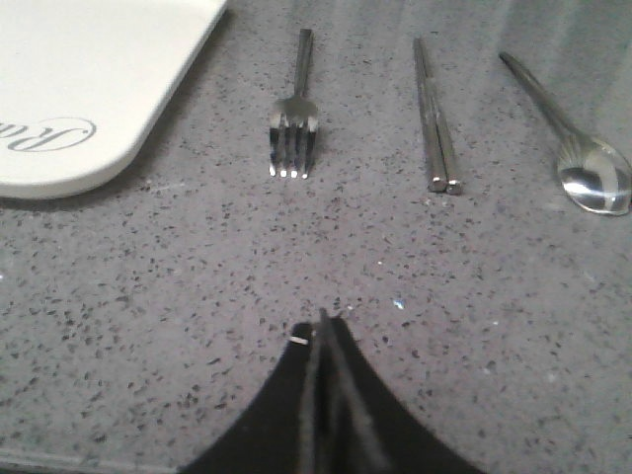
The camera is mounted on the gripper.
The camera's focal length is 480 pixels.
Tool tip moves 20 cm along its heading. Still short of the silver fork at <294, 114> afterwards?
no
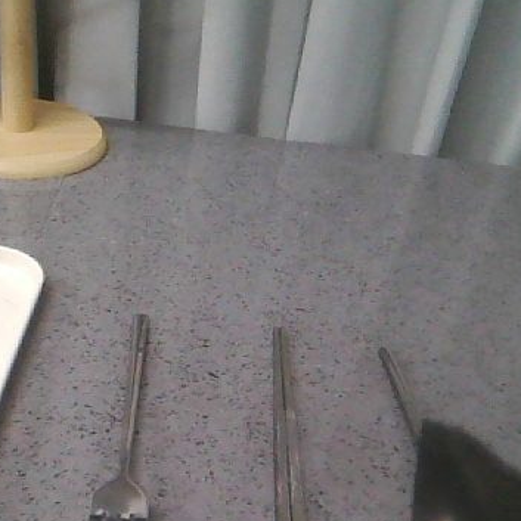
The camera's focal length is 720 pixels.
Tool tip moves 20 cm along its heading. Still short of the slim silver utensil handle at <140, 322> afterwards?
yes
